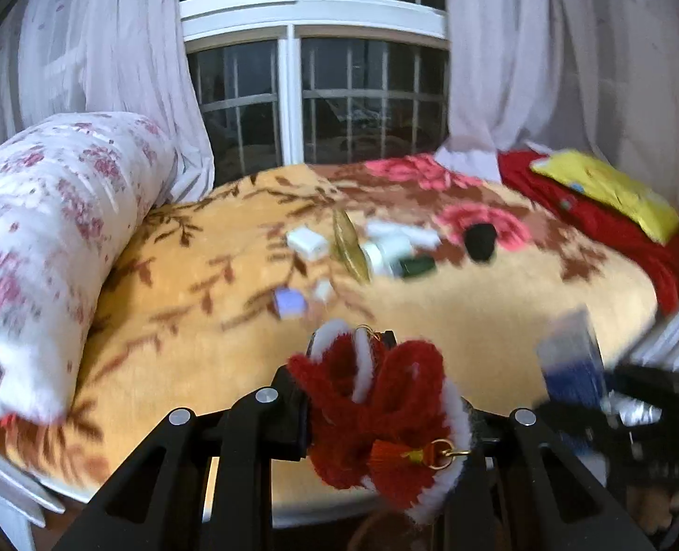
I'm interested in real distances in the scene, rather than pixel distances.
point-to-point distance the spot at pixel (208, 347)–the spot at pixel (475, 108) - 75 centimetres
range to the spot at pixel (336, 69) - 67 centimetres
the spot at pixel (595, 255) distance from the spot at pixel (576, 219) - 13 centimetres
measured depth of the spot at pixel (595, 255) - 39 centimetres
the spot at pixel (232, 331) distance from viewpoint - 28 centimetres
